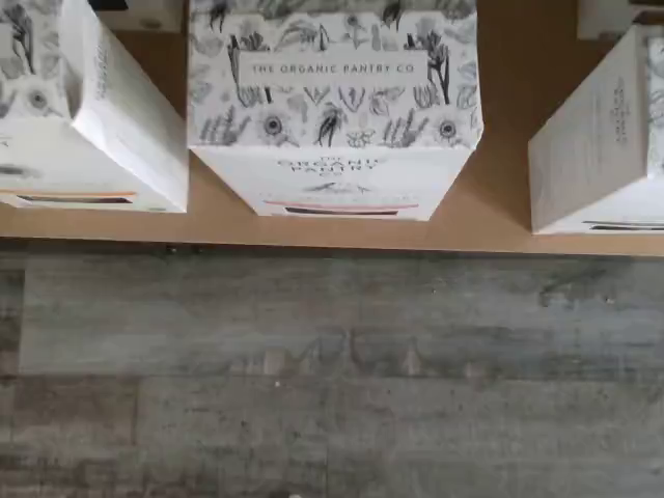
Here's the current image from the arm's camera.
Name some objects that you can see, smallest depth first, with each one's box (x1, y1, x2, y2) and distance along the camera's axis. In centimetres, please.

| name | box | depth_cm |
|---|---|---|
| white cardboard box | [189, 0, 483, 220] | 25.4 |
| white cardboard box | [0, 0, 188, 212] | 27.2 |
| white cardboard box | [529, 26, 664, 233] | 30.2 |

